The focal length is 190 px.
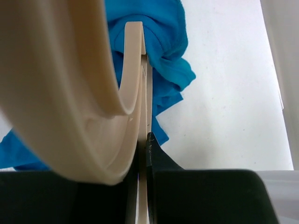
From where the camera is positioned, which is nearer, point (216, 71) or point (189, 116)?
point (189, 116)

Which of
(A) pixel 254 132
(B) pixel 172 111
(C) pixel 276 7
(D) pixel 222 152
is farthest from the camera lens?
(C) pixel 276 7

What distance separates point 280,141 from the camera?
1.601 feet

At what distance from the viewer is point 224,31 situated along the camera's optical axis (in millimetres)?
431

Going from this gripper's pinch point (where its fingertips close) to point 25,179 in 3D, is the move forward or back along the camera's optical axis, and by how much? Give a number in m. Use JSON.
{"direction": "back", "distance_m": 0.116}

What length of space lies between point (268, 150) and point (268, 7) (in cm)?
39.3

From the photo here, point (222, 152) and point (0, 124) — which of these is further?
point (222, 152)

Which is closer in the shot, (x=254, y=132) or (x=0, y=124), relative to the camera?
(x=0, y=124)

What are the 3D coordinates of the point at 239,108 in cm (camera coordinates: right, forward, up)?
(20.8, 43.0, 1.1)

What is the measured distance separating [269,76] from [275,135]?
0.519ft

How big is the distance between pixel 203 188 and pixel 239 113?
0.44 metres

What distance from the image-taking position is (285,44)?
49.2cm

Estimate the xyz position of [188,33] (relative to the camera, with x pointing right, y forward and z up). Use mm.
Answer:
(79, 386, 168)

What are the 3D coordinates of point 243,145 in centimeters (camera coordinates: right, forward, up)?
(21.7, 42.7, -7.5)

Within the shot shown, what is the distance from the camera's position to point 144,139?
0.12 m

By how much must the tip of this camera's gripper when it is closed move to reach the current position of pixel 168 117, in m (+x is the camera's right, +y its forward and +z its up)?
(0.039, 0.200, 0.012)

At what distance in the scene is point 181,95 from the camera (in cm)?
35.9

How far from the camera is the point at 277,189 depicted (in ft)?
0.62

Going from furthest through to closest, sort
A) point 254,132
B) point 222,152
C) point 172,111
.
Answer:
point 254,132 → point 222,152 → point 172,111

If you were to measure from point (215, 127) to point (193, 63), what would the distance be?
143 millimetres

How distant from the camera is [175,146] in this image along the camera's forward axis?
0.35 m

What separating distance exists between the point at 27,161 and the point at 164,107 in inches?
8.64

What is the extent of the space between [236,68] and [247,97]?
0.249 ft

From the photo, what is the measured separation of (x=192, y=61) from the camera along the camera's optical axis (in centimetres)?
38.4

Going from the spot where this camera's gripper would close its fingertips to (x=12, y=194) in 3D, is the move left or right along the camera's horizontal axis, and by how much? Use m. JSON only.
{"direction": "left", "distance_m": 0.018}

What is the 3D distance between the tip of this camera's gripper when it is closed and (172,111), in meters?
0.21

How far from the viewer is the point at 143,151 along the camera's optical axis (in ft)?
0.34
